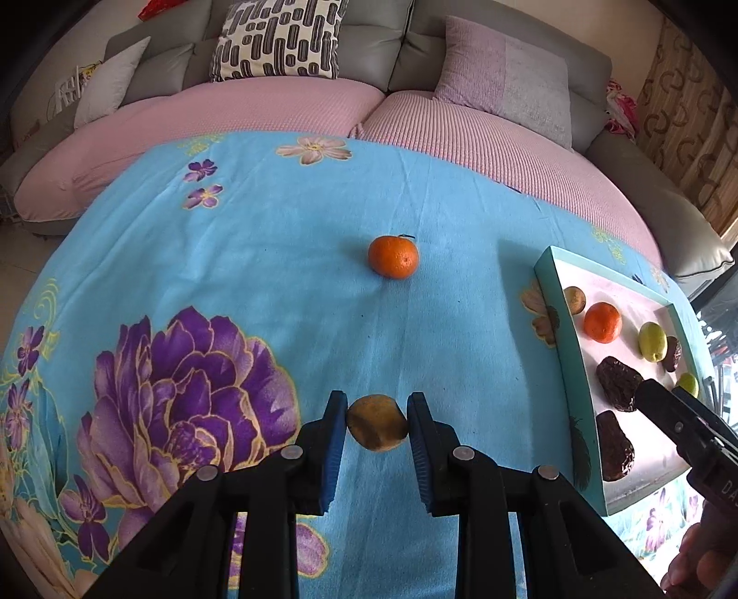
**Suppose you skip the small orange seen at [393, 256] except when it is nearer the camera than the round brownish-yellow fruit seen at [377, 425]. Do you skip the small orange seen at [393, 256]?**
yes

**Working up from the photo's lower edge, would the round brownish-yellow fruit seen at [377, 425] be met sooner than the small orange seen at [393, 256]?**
yes

